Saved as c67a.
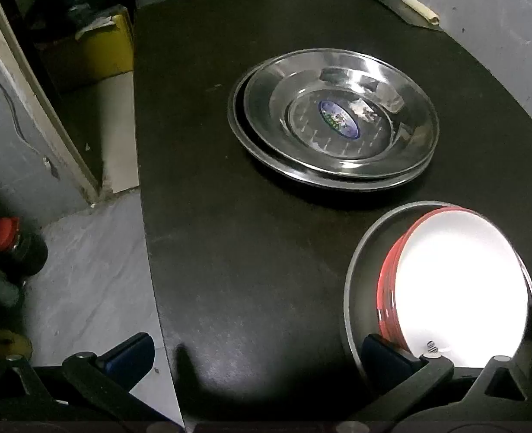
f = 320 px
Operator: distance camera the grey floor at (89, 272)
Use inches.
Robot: 38.9
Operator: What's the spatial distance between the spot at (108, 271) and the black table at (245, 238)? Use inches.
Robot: 37.6
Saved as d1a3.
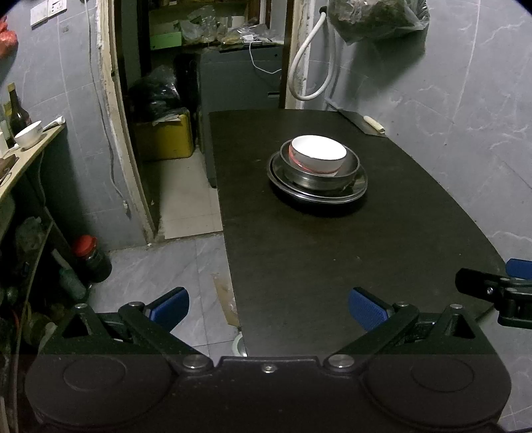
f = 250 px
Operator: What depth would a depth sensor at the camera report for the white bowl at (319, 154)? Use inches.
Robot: 13.4
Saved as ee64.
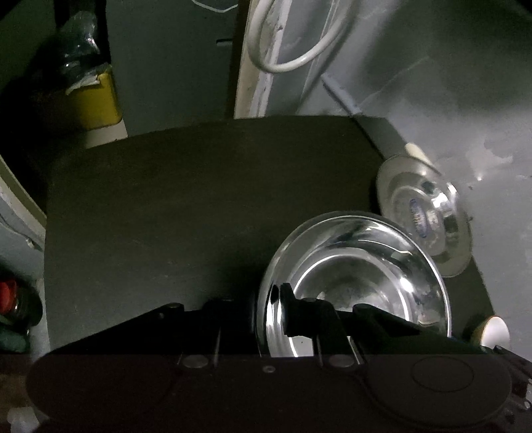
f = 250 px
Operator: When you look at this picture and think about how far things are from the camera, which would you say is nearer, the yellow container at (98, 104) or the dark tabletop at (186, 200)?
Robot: dark tabletop
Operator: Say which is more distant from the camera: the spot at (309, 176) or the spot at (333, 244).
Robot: spot at (309, 176)
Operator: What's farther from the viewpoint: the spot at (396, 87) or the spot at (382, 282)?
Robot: spot at (396, 87)
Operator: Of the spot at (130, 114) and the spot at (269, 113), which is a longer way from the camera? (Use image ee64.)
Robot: spot at (130, 114)
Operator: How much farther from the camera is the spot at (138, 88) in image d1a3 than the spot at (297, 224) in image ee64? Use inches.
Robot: 48.4
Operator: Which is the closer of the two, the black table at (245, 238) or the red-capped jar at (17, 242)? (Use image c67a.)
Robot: black table
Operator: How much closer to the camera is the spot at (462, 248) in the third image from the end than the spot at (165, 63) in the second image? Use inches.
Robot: 57.5
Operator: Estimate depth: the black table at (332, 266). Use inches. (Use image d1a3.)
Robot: 11.6
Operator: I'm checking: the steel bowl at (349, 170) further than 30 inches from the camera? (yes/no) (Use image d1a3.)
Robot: No
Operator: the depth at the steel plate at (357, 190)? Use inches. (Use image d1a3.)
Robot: 14.2
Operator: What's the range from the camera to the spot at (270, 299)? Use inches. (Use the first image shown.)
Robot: 7.6
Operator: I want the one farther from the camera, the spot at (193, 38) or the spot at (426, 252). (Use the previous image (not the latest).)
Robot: spot at (193, 38)
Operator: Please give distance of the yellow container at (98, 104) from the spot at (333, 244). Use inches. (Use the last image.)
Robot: 58.3
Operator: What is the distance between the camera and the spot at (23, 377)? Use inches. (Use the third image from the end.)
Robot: 2.5
